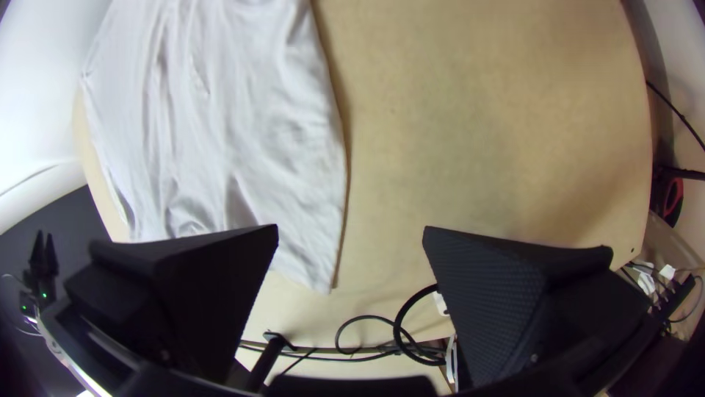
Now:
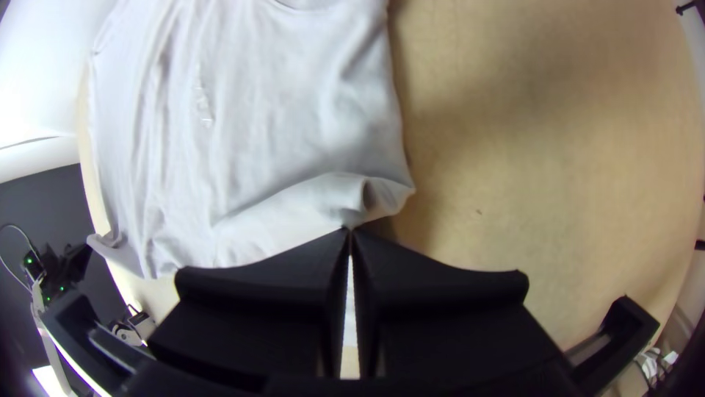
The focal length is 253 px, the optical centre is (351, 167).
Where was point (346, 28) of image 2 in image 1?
[286, 12]
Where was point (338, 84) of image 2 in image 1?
[286, 47]
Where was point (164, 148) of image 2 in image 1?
[172, 125]
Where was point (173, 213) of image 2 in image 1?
[185, 177]
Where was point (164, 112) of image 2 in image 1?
[168, 99]
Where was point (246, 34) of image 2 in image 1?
[222, 28]
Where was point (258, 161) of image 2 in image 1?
[244, 111]
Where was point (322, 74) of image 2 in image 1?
[276, 44]
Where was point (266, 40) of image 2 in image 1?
[237, 30]
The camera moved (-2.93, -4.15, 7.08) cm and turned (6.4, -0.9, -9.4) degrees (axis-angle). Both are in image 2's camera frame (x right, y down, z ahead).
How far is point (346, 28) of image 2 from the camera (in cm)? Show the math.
Same point in image 1: (286, 12)
Lens distortion: too large to triangulate
Depth by eye ≈ 13.2 cm
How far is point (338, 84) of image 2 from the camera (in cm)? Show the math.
Same point in image 1: (286, 47)
Lens distortion: too large to triangulate
Depth by eye ≈ 13.7 cm
